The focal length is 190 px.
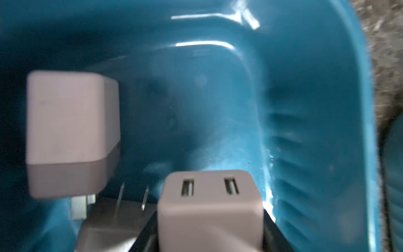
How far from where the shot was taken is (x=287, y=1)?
74 millimetres

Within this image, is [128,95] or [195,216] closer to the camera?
[195,216]

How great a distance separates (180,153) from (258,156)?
2.25 inches

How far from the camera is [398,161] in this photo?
0.507 feet

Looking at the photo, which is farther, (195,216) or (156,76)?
(156,76)

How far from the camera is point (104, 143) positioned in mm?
85

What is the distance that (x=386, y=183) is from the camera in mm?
172

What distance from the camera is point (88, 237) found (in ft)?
0.336

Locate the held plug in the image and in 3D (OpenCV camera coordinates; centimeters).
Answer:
(210, 223), at (0.3, 3.2, 7.1)

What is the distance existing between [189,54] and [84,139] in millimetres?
71

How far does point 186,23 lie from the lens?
0.351 ft

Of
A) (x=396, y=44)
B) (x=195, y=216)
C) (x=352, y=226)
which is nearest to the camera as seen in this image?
(x=195, y=216)

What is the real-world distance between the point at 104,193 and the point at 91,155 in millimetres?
50

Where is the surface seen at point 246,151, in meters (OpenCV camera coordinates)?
(0.032, 0.017, 0.138)

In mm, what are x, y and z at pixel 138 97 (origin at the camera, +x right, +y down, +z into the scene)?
(-37, -16, 114)

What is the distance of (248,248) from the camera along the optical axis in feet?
0.240

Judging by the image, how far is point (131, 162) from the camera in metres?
0.121

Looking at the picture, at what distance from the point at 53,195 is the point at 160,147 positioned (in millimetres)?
55
